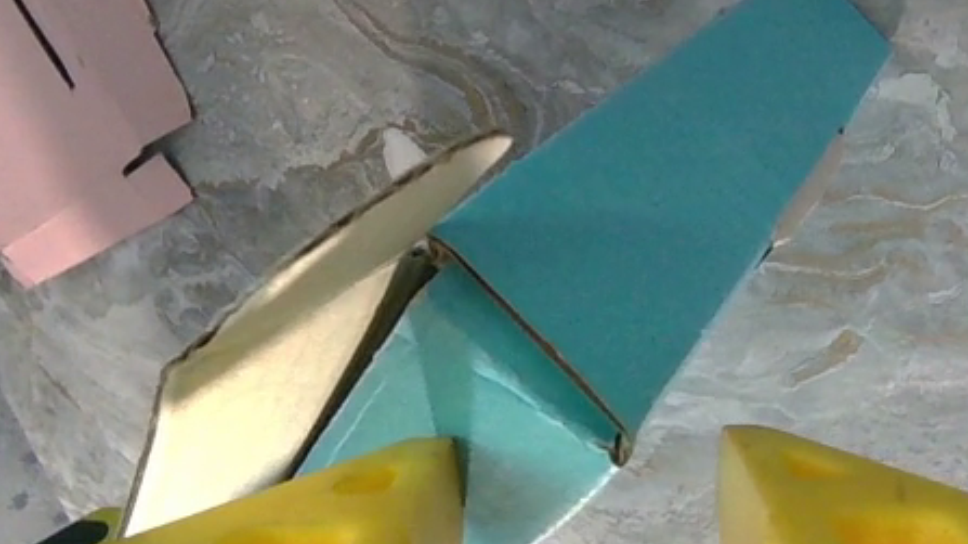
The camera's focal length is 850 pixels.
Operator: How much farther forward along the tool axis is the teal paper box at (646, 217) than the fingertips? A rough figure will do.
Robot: 23 millimeters
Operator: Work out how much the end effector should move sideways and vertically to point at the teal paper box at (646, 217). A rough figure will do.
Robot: right by 7 millimeters; up by 20 millimeters
